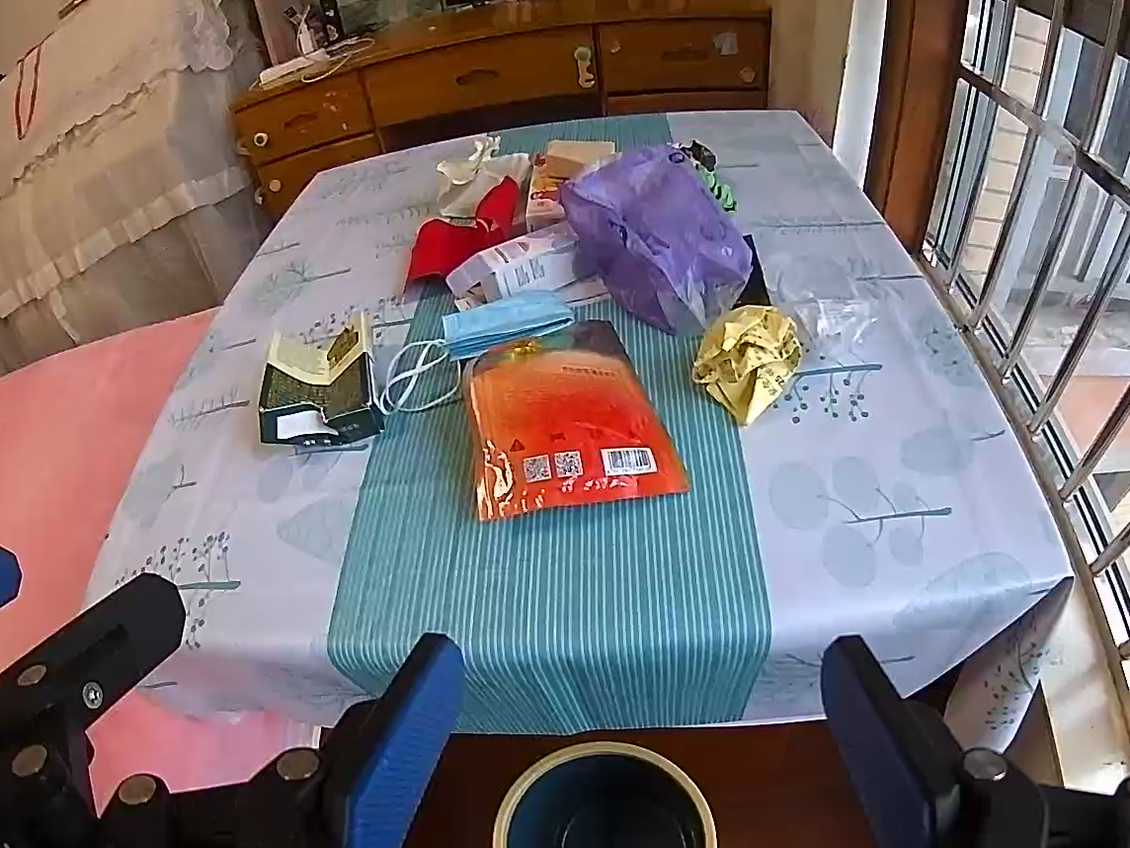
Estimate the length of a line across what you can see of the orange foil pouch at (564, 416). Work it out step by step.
Real size: about 10.4 cm
Edge pixels: (474, 430), (650, 404)
Apparent size = sqrt((650 - 474)^2 + (430 - 404)^2) = 178 px
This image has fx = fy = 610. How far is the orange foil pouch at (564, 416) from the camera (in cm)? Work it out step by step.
Distance from the camera = focal length * real size / apparent size = 610 * 10.4 / 178 = 35.6 cm
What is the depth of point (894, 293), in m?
0.431
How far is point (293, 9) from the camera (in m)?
1.003
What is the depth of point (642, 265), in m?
0.388
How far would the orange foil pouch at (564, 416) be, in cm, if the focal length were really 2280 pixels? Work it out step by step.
Distance from the camera = focal length * real size / apparent size = 2280 * 10.4 / 178 = 133.2 cm
